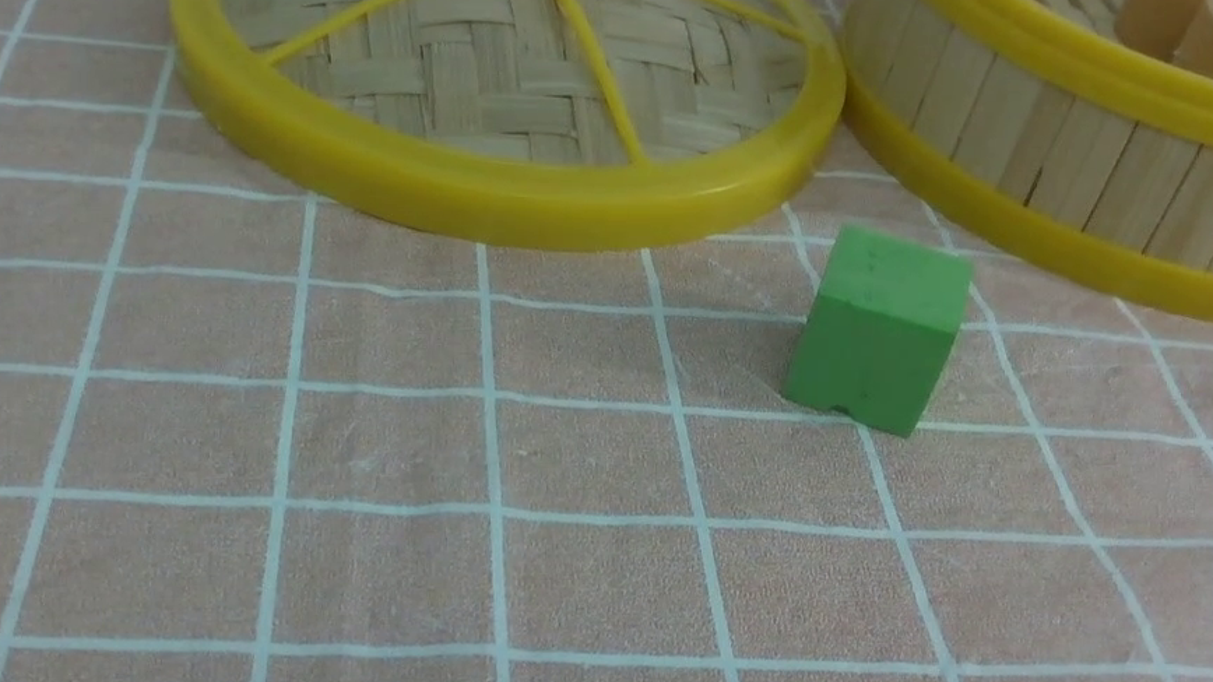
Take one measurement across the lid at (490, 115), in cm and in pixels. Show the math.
Physical size ~ 19.1 cm
Opposite edges: (204, 115), (837, 115)
Size in pixels = 837 - 204 = 633 px
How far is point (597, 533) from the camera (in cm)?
27.6
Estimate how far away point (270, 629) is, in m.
0.245
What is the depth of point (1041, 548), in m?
0.294
